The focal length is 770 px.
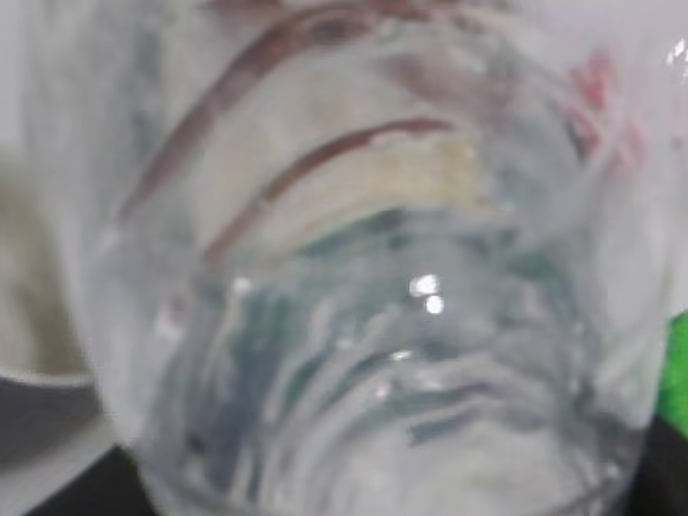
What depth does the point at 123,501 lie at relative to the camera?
83 mm

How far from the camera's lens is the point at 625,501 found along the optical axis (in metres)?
0.081

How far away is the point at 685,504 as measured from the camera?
0.076 metres

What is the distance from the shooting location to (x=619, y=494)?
0.273 ft
